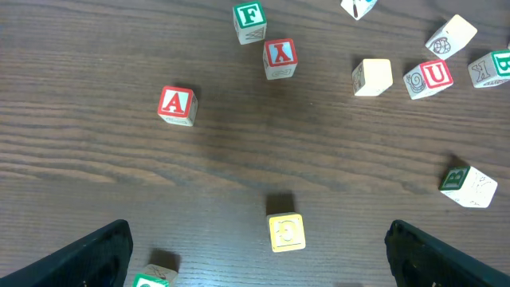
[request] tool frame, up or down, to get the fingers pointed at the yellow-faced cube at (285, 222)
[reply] down
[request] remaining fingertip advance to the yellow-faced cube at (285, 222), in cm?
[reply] 10.8
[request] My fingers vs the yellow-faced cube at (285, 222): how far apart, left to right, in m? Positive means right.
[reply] 0.026
